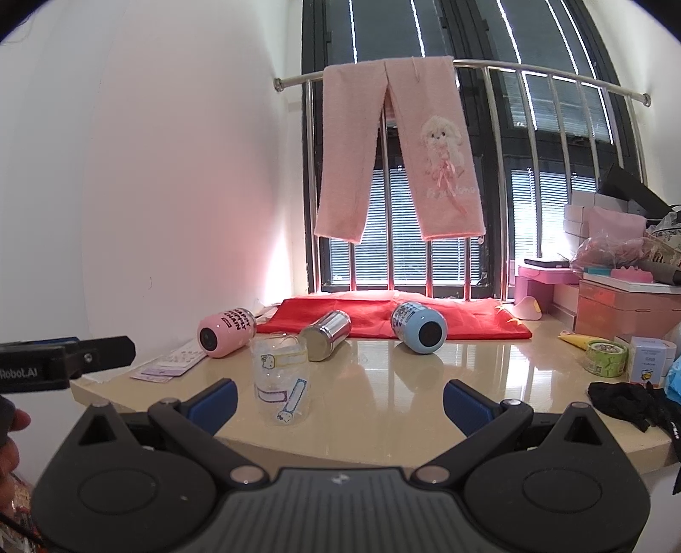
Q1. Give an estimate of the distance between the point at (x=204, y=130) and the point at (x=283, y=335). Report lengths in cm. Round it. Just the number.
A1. 57

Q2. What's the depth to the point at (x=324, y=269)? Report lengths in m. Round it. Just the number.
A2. 1.20

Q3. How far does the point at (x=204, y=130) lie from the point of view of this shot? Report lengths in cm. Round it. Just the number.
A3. 67

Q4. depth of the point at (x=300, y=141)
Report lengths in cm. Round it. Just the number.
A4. 113

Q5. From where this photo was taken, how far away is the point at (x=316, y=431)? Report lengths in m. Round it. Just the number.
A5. 0.33

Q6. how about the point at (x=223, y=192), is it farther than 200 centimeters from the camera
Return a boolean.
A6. false

